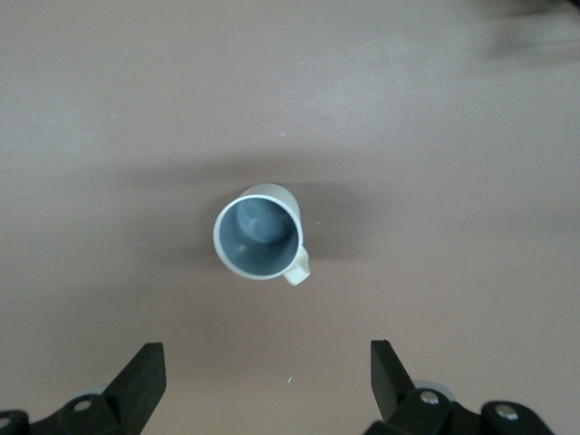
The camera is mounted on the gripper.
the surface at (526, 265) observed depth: 16.7 inches.
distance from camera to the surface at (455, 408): 4.1 inches.
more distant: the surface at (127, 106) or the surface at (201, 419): The surface at (201, 419).
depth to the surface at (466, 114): 15.0 inches.
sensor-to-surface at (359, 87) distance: 14.9 inches.
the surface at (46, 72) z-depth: 15.3 inches.
